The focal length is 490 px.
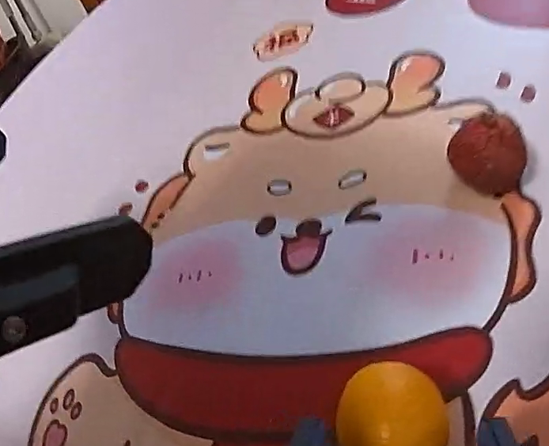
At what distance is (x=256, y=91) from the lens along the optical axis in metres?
0.261

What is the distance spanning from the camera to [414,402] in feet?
0.376

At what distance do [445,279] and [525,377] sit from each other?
45 mm

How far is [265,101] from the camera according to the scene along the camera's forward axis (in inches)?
9.98

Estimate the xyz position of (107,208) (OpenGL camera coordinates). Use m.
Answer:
(-0.090, 0.010, -0.249)

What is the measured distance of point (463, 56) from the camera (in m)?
0.229

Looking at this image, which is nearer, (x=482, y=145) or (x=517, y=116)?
(x=482, y=145)

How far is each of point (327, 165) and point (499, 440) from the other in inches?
5.66

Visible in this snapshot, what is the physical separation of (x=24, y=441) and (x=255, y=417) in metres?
0.122

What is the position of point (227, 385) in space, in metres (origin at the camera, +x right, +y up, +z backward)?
(-0.019, -0.057, -0.168)

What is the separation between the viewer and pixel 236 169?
229mm

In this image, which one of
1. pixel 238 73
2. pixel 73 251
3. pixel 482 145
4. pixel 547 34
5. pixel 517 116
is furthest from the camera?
pixel 238 73

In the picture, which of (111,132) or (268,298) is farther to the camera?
(111,132)

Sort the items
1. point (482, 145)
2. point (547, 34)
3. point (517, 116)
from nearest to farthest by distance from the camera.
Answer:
point (482, 145) < point (517, 116) < point (547, 34)

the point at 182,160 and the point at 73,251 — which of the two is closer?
the point at 73,251

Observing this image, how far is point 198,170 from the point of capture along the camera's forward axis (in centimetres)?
23.8

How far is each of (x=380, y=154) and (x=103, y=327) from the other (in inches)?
5.65

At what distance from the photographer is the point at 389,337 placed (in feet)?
0.514

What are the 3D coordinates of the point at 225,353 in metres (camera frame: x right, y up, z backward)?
(-0.019, -0.047, -0.175)

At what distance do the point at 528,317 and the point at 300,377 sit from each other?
8.1 centimetres

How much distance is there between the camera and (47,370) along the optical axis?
20.4 centimetres

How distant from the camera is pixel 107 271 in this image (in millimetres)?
99
